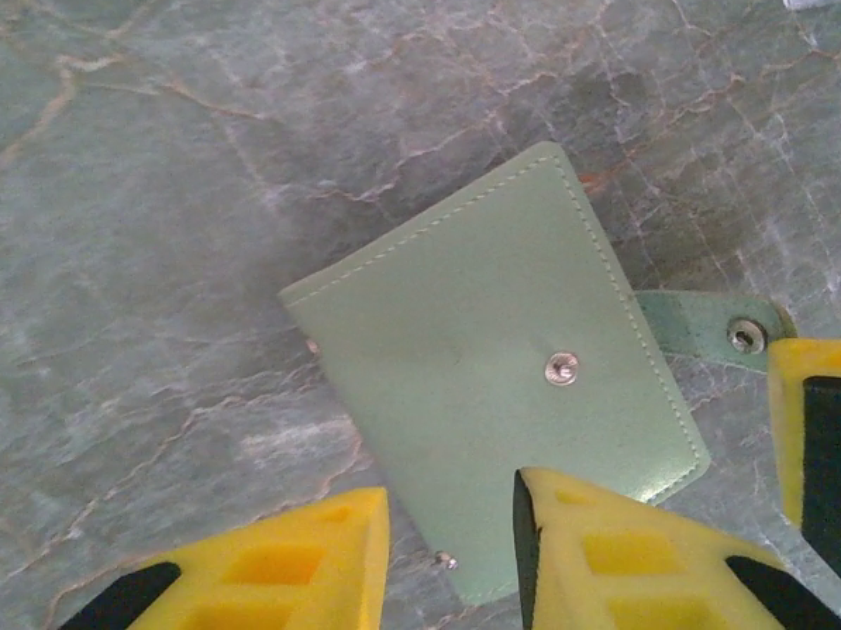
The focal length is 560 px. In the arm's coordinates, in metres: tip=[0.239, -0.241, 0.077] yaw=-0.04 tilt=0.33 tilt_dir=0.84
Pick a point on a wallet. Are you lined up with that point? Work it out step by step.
Wallet: at (483, 337)
Where the gripper would land: (411, 393)
Offset right in the picture ≈ 0.018 m
Offset up in the picture ≈ 0.014 m
Picture right, in the arm's axes = (cos(yaw), sin(yaw)) = (cos(-0.04), sin(-0.04)) = (0.999, -0.040)
Picture up, in the arm's axes = (-sin(yaw), cos(yaw)) = (0.040, 0.999)
Move = offset right × picture right + offset up × picture up = 0.018 × (0.999, -0.040) + 0.014 × (0.040, 0.999) = (0.019, 0.013) m
New position = tip + move = (0.239, -0.241) + (0.019, 0.013) = (0.258, -0.228) m
Length of the move = √(0.019² + 0.013²) = 0.023 m
Lined up (within 0.02 m)? 0.023 ≥ 0.02, so no
